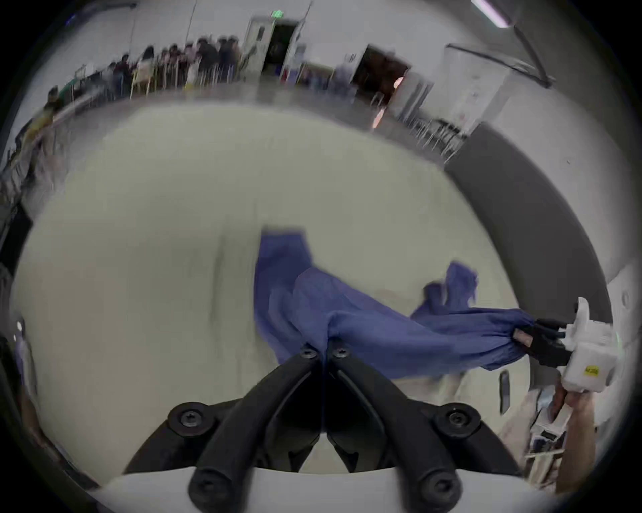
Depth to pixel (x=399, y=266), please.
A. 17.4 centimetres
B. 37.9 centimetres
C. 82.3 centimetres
B
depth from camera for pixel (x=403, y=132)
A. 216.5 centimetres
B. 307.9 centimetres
B
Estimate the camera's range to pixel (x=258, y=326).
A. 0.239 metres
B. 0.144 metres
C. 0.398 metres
A
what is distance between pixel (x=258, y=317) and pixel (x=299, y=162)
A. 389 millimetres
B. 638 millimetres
A
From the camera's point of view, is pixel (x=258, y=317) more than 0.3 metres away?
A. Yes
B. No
B
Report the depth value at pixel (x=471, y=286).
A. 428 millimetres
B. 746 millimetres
A
